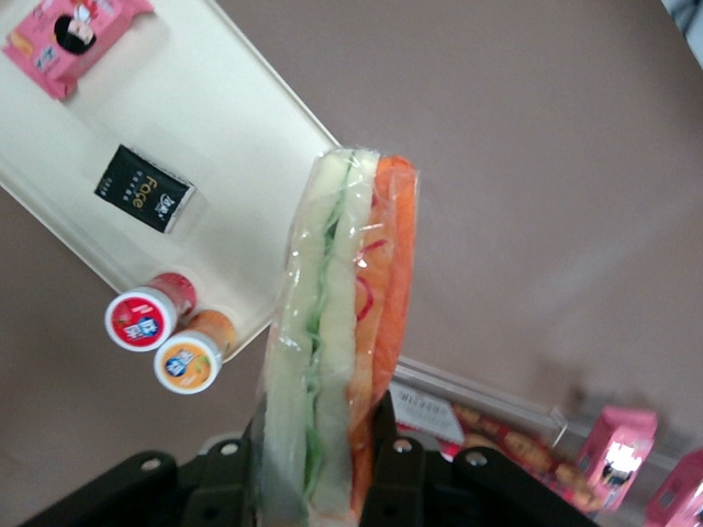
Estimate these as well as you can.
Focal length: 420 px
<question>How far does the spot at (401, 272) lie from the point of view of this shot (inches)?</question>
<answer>5.4</answer>
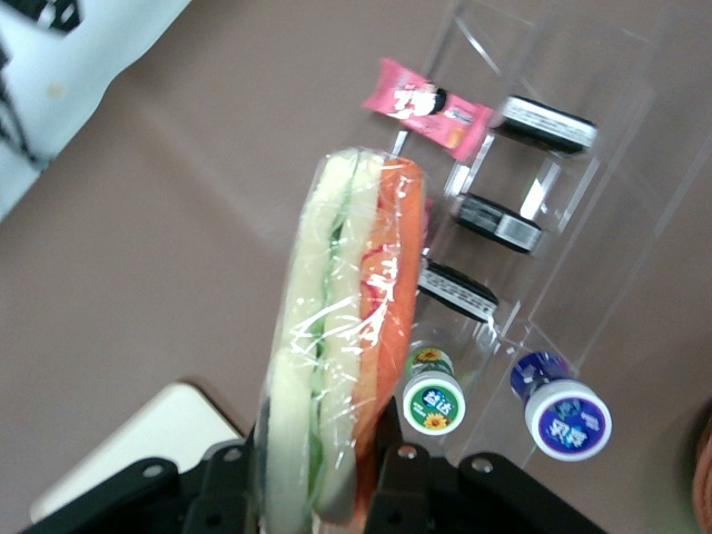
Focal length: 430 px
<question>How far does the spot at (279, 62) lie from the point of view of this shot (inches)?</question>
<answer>20.0</answer>
